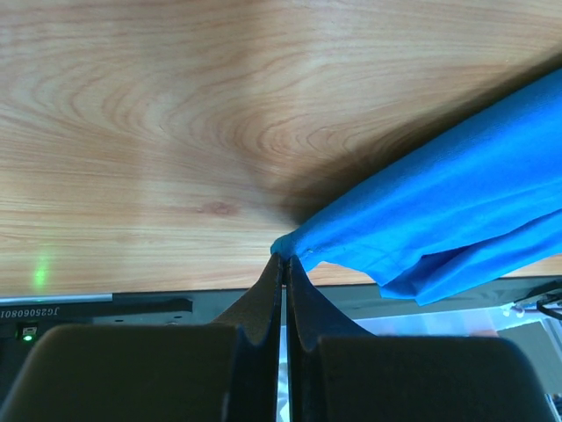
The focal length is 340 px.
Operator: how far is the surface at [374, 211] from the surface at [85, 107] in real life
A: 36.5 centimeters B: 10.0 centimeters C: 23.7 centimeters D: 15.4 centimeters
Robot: B: 10.0 centimeters
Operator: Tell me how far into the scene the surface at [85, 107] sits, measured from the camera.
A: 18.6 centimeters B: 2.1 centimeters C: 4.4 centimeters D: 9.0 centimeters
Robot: D: 9.0 centimeters
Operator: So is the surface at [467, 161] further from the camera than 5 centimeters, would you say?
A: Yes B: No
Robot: A: Yes
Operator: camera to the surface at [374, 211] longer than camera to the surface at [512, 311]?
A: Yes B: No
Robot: B: No
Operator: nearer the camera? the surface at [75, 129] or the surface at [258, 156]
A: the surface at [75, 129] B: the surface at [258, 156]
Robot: A: the surface at [75, 129]
